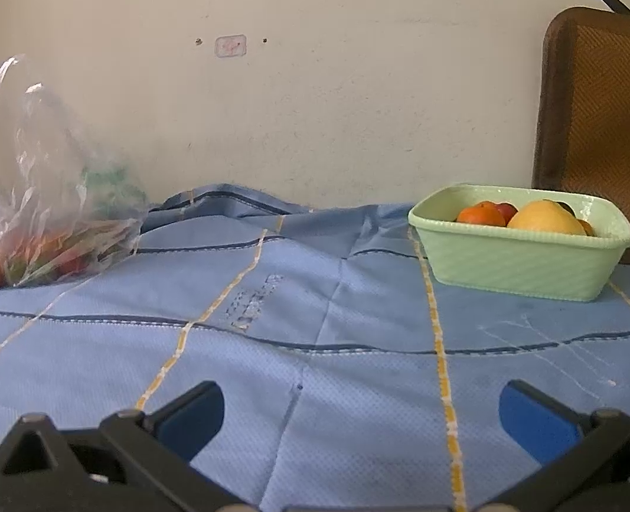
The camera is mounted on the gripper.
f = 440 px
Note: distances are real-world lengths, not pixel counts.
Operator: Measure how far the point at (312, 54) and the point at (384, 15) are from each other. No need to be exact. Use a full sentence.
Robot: Going straight from the point at (312, 54) to the point at (384, 15) covers 0.09m.
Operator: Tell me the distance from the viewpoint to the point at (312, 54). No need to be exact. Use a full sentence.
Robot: Looking through the camera, the point at (312, 54) is about 0.44m away.
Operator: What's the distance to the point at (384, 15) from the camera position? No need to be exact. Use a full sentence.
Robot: The distance between the lens and the point at (384, 15) is 0.42m.
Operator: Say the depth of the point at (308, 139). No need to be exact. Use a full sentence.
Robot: The distance between the lens and the point at (308, 139) is 0.48m.
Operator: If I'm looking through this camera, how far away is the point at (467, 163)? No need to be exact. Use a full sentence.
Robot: The distance from the camera to the point at (467, 163) comes out to 0.47m.
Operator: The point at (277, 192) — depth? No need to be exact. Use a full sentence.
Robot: The camera sees the point at (277, 192) at a depth of 0.51m.
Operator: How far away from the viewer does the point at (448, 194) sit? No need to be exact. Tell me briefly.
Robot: The scene depth at the point at (448, 194) is 0.42m.
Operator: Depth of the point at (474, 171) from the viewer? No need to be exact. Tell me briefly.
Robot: From the lens, the point at (474, 171) is about 0.47m away.
